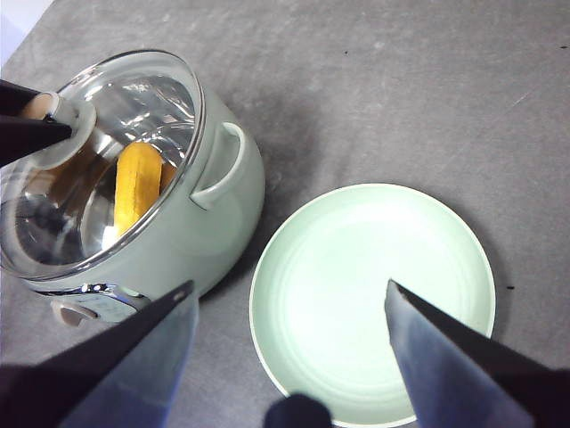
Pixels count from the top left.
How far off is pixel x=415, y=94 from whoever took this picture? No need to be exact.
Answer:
0.43 m
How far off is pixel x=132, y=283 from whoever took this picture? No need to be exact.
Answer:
0.33 m
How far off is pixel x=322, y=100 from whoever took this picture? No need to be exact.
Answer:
0.48 m
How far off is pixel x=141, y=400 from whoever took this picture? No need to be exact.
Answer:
0.09 m
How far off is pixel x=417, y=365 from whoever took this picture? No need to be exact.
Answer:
0.11 m
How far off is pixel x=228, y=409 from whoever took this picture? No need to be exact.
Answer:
0.36 m
